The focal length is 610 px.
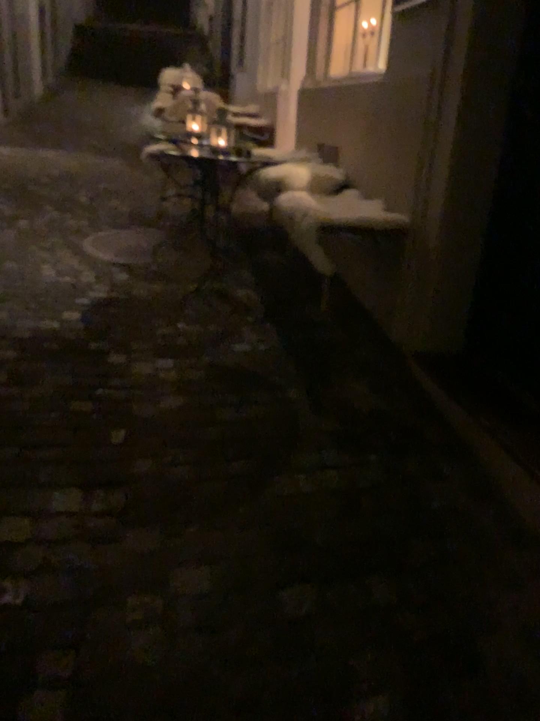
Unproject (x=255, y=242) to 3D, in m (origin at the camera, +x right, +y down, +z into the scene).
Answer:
(-0.09, -0.76, 4.17)

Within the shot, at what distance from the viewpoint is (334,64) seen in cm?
441

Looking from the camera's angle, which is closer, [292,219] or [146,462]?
[146,462]

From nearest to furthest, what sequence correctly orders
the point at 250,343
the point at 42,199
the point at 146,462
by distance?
the point at 146,462 → the point at 250,343 → the point at 42,199

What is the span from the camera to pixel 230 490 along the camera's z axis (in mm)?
1882

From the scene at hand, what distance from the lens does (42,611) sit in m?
1.43

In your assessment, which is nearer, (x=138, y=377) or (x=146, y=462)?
(x=146, y=462)

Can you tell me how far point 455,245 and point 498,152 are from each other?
374mm

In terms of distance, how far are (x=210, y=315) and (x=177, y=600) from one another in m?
1.75

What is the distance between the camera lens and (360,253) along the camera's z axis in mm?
3201

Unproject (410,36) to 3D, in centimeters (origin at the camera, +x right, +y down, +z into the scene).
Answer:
(60, -133, 255)

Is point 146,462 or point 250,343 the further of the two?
point 250,343

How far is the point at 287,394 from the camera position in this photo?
2.39 meters

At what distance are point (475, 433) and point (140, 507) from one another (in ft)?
3.68

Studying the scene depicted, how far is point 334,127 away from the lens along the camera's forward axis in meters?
3.85

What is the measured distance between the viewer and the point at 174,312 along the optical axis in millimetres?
3070

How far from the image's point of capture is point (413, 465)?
200 centimetres

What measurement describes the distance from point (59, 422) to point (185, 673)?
107 centimetres

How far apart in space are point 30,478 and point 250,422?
76 cm

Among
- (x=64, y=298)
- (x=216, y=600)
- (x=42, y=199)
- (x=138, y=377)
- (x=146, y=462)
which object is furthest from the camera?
(x=42, y=199)

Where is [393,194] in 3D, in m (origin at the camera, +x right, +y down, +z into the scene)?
(0.57, -0.72, 2.78)

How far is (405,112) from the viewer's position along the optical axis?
261cm

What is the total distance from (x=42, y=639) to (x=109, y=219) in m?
3.44
